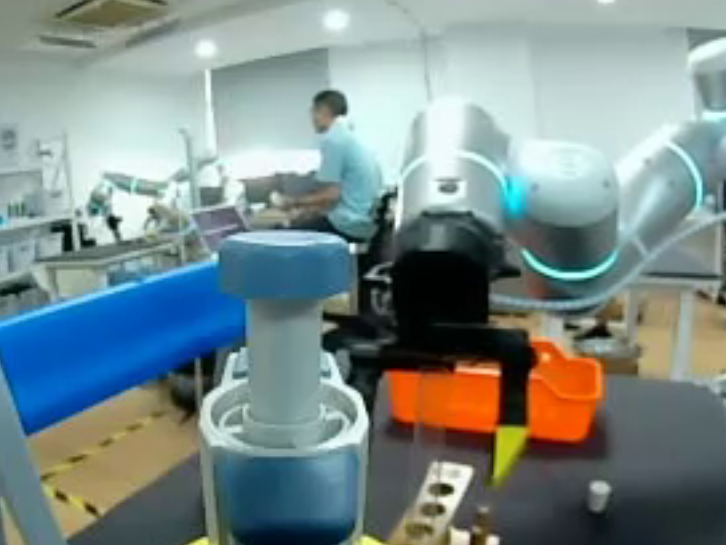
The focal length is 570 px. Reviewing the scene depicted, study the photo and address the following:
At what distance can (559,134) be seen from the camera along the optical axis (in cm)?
501.0

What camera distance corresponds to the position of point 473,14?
4.733 metres

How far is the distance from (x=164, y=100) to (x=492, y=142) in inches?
247.82

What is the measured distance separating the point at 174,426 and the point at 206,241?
0.890 metres

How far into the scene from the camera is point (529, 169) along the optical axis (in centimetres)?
49.7

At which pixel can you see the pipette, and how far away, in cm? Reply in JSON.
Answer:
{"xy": [281, 439], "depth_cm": 8.3}

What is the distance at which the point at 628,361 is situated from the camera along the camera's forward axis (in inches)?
90.62

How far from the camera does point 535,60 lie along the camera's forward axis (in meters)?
4.966

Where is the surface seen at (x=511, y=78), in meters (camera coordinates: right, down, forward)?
(1.436, -1.839, 5.054)

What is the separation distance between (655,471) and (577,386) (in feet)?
0.660

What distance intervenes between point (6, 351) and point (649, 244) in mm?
593

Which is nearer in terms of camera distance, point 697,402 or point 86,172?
point 697,402

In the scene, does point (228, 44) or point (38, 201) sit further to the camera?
point (228, 44)

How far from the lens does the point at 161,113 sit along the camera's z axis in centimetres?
600.8

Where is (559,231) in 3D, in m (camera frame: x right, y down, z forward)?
(0.176, -0.039, 0.486)

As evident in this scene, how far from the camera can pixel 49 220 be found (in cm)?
439.5

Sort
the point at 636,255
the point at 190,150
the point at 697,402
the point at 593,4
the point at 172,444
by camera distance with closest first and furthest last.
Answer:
the point at 636,255 → the point at 697,402 → the point at 172,444 → the point at 190,150 → the point at 593,4

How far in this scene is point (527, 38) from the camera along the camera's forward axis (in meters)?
4.928
